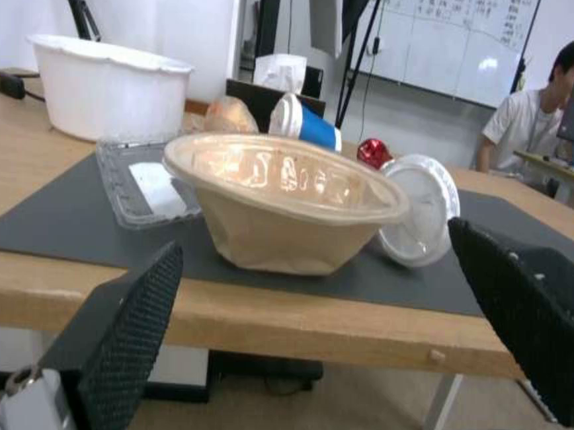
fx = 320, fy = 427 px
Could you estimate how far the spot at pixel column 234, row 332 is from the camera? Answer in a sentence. From where the picture was taken, the spot at pixel column 234, row 332 is about 20.8 cm away.
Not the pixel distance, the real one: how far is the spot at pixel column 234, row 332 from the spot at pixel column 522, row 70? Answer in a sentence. The distance of the spot at pixel column 234, row 332 from the spot at pixel column 522, row 70 is about 320.6 cm.
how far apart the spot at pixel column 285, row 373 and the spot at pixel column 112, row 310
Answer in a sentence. The spot at pixel column 112, row 310 lies at a distance from the spot at pixel column 285, row 373 of about 111.0 cm.
